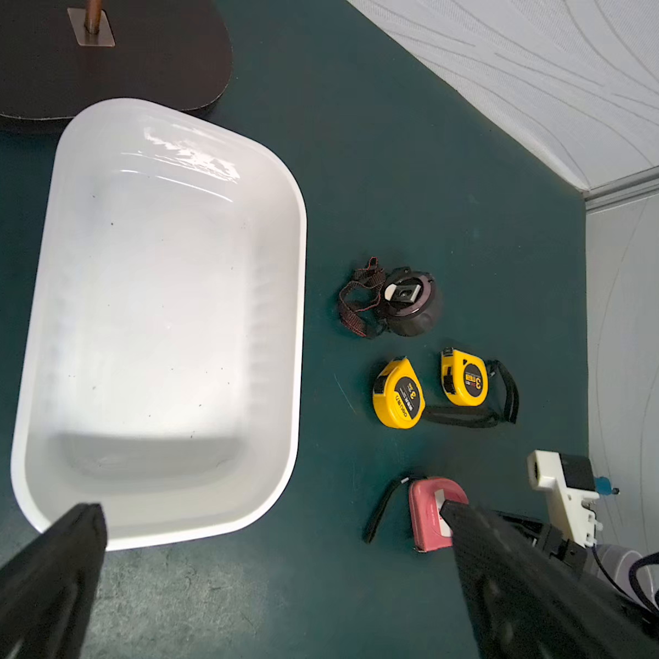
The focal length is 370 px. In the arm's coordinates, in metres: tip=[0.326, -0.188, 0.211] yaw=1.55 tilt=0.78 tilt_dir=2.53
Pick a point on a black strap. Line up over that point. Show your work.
Black strap: at (471, 417)
Going straight down, the gripper lands at: (149, 434)
Gap right in the image ≈ 0.356 m
Gap up in the image ≈ -0.004 m
Image right, in the arm's axes = (cos(yaw), sin(yaw)) = (cos(1.55), sin(1.55)) = (0.021, 1.000)
Image up, in the arm's axes = (-sin(yaw), cos(yaw)) = (-1.000, 0.021)
Move = gap right × image right + gap up × image up = 0.356 × (0.021, 1.000) + (-0.004) × (-1.000, 0.021) = (0.011, 0.356) m
New position = tip + move = (0.326, -0.188) + (0.011, 0.356) = (0.337, 0.168) m
Distance to move = √(0.011² + 0.356²) = 0.356 m
Lined up before moving (within 0.02 m)? 0.356 ≥ 0.02, so no
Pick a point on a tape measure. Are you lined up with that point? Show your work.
Tape measure: at (398, 399)
Going straight down, the gripper lands at: (149, 434)
Gap right in the image ≈ 0.221 m
Gap up in the image ≈ 0.020 m
Image right, in the arm's axes = (cos(yaw), sin(yaw)) = (cos(1.55), sin(1.55)) = (0.021, 1.000)
Image up, in the arm's axes = (-sin(yaw), cos(yaw)) = (-1.000, 0.021)
Move = gap right × image right + gap up × image up = 0.221 × (0.021, 1.000) + 0.020 × (-1.000, 0.021) = (-0.015, 0.221) m
New position = tip + move = (0.326, -0.188) + (-0.015, 0.221) = (0.311, 0.033) m
Distance to move = √((-0.015)² + 0.221²) = 0.222 m
Lined up (within 0.02 m)? 0.222 ≥ 0.02, so no
